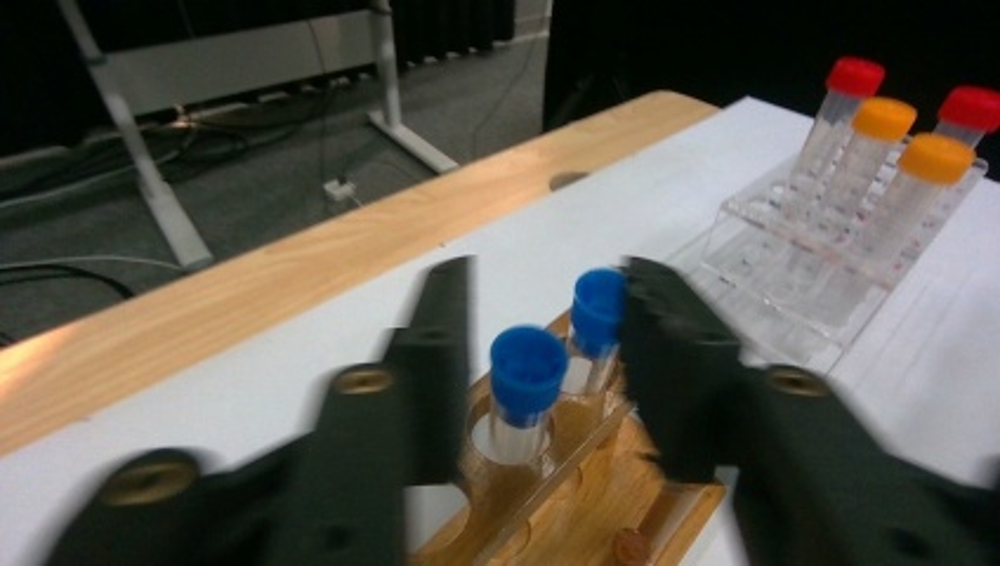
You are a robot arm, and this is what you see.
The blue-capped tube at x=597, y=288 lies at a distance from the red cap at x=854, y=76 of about 214 millimetres.
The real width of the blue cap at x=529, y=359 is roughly 12 millimetres.
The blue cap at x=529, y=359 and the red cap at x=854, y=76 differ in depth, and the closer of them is the blue cap.
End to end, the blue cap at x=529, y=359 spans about 18 millimetres.
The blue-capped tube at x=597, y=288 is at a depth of 107 millimetres.
